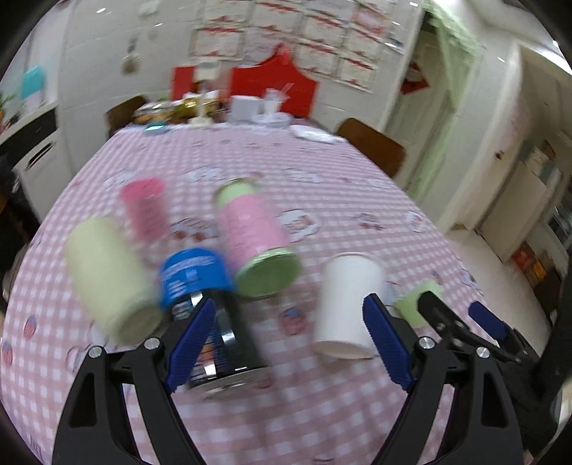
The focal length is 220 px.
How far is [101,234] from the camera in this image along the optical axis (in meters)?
0.141

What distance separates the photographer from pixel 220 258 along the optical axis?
0.607 feet

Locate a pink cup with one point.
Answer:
[145, 209]

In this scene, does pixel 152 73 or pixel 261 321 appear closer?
pixel 261 321

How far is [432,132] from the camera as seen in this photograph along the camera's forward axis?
1644 mm

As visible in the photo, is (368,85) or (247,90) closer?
(247,90)

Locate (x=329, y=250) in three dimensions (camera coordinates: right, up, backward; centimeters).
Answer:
(5.8, -1.6, -30.6)

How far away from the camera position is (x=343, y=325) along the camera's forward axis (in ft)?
0.548

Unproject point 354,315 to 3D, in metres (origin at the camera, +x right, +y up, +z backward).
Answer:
(0.056, -0.064, -0.171)

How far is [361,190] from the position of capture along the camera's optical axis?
48.1cm

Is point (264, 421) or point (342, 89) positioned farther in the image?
point (342, 89)

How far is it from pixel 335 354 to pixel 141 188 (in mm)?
276

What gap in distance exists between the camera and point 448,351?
0.065 metres

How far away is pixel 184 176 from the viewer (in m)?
0.363

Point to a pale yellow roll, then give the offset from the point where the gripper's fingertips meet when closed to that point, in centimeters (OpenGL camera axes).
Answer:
(107,275), offset (-13.6, 0.7, 0.7)

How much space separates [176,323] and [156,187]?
0.194 meters

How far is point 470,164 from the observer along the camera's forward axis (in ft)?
4.660

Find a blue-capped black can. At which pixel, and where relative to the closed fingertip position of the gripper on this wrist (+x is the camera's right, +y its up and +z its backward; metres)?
[211, 322], offset (-0.042, -0.011, 0.020)

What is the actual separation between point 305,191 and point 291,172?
7.3cm

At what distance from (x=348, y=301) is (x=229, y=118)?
0.773 metres
